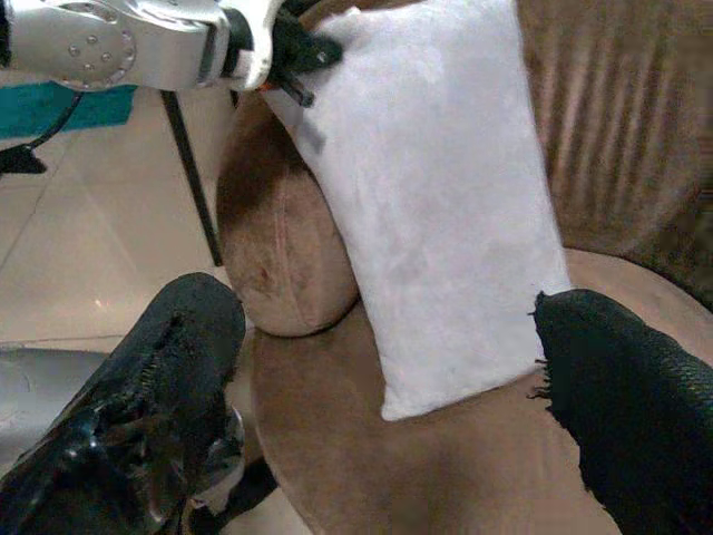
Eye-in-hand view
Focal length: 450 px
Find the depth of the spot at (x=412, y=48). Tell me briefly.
The spot at (x=412, y=48) sits about 43.4 cm away.
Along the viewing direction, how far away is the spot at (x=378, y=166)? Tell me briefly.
45.2 cm from the camera.
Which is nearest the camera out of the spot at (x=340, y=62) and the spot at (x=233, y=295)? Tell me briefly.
The spot at (x=233, y=295), by the look of it.
